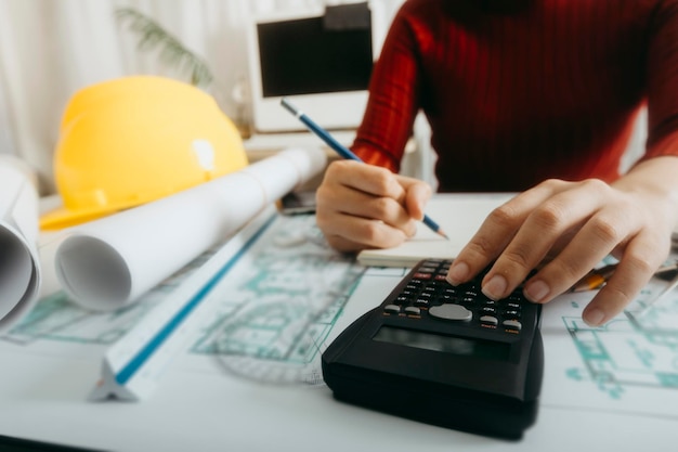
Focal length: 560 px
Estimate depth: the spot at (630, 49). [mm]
Roughly 791 millimetres.
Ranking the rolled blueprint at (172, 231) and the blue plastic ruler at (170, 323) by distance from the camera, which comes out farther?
The rolled blueprint is more distant.
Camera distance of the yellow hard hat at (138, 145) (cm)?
It's about 62.1 centimetres away.
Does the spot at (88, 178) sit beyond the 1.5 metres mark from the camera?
no
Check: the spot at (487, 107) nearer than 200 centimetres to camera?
yes
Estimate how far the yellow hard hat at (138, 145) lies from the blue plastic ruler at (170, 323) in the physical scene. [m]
Somewhere around 0.284 metres.
